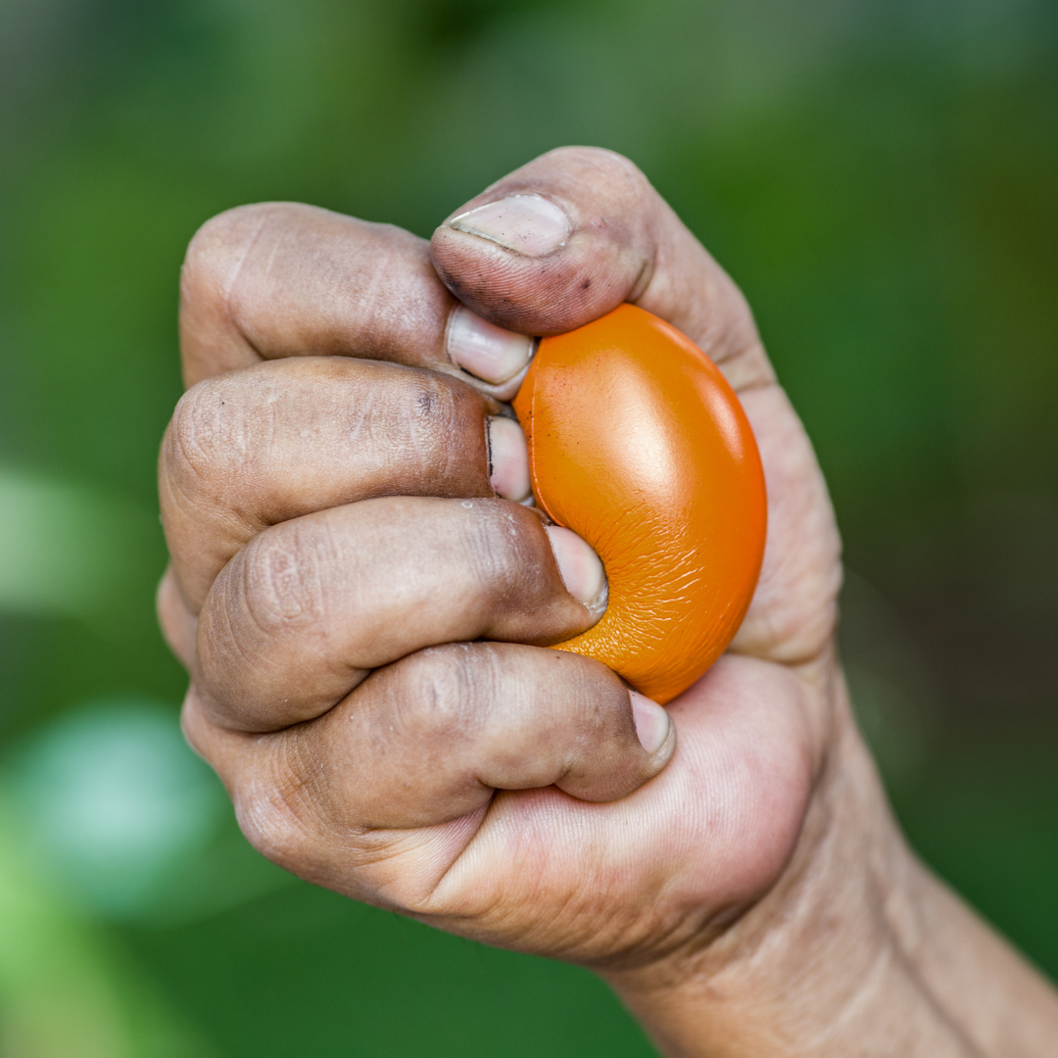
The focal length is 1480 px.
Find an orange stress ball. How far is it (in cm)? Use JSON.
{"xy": [648, 492], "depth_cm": 21.8}
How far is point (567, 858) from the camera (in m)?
0.231
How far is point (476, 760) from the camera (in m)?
0.211
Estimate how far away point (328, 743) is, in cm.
21.7
